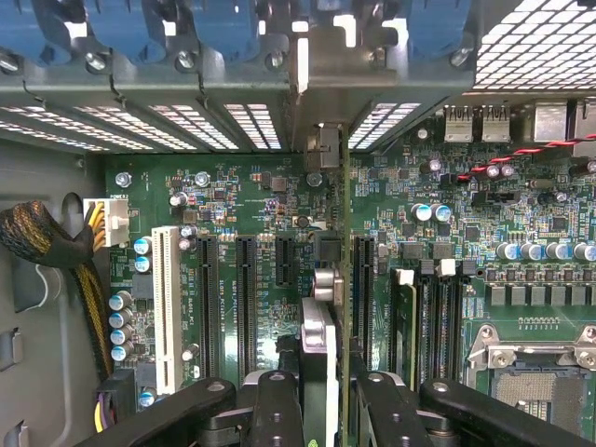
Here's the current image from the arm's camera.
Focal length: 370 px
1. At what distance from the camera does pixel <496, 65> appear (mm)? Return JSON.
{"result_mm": 126}
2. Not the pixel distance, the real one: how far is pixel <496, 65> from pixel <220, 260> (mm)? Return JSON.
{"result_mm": 149}
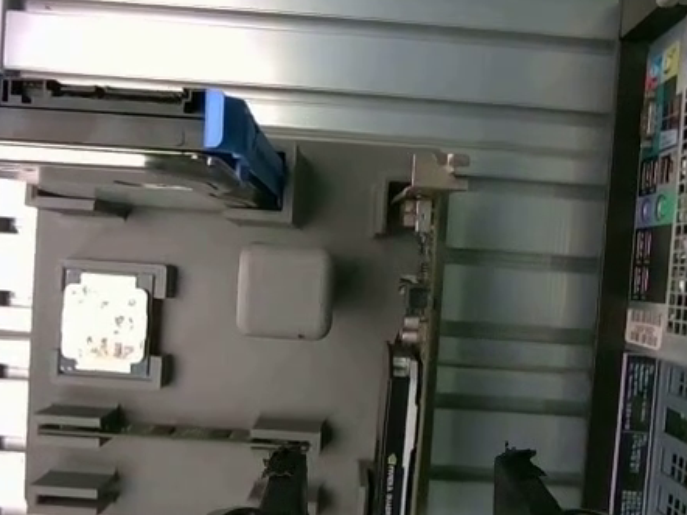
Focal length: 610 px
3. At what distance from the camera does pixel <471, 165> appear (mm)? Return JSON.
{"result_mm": 333}
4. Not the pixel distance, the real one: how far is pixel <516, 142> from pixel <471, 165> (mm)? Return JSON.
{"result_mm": 28}
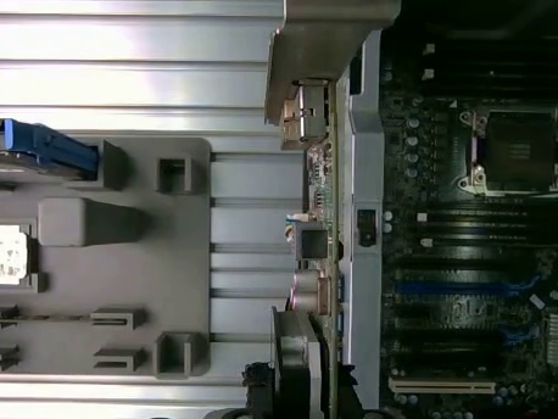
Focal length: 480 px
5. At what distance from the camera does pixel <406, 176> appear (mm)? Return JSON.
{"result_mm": 405}
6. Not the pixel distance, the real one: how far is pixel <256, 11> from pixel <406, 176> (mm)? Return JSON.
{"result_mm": 193}
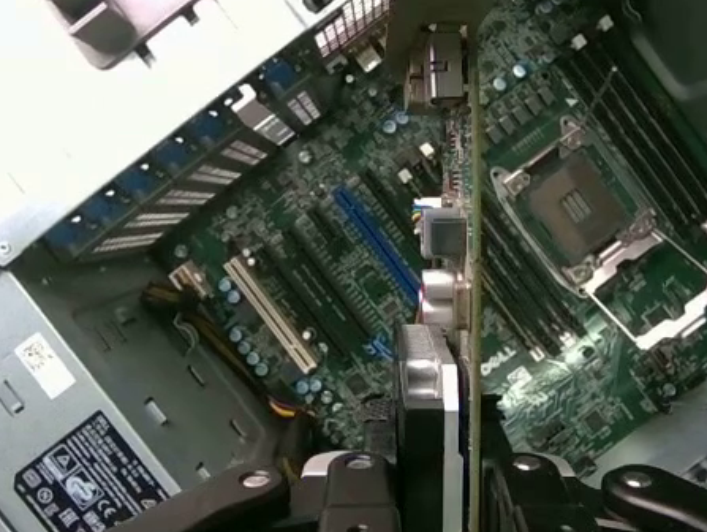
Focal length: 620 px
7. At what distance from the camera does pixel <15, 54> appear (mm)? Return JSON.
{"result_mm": 426}
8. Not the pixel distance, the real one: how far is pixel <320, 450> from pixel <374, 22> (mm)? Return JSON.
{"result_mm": 255}
